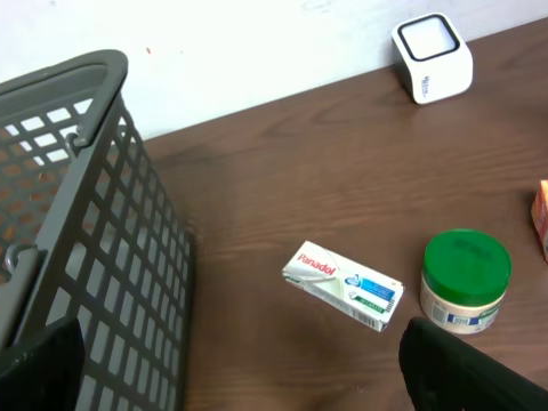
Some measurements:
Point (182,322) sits 15.5 inches from the camera.
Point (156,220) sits 14.5 inches from the camera.
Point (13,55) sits 23.5 inches from the camera.
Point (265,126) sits 26.3 inches from the camera.
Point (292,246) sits 19.0 inches from the camera.
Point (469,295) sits 12.2 inches from the camera.
